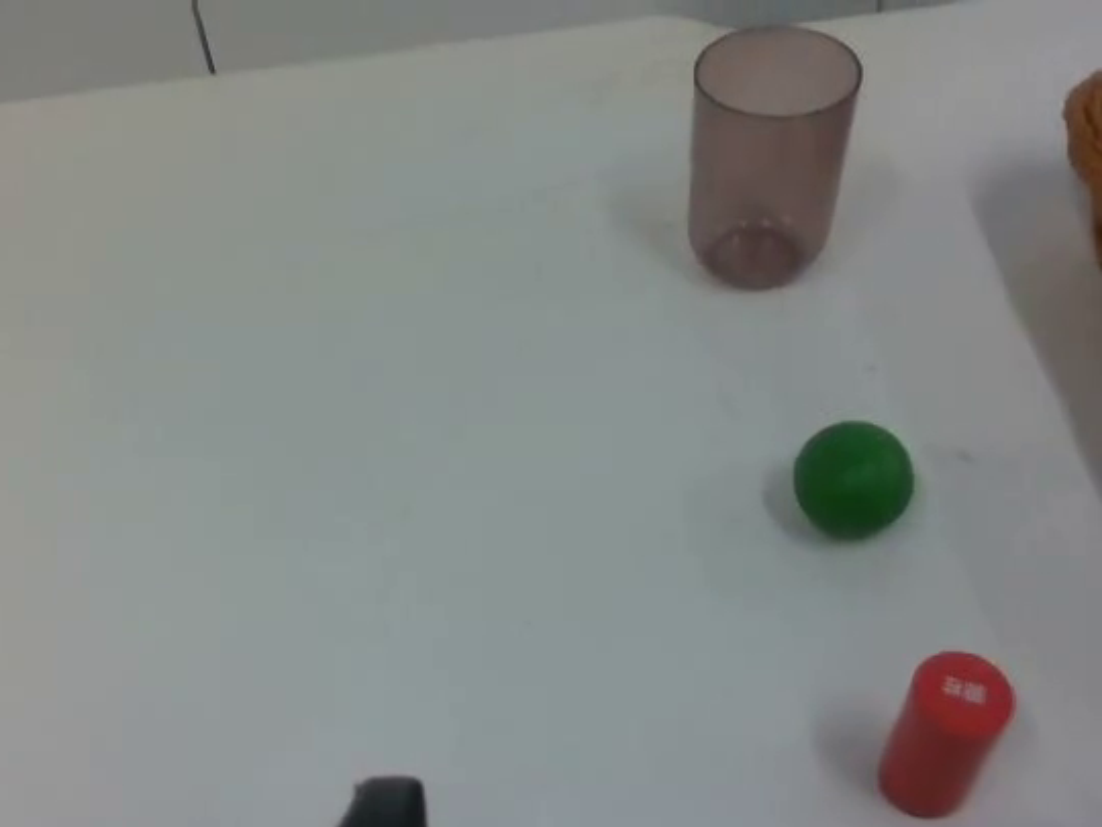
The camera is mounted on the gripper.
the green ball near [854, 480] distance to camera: 46.8 centimeters
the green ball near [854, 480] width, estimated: 4.4 centimeters
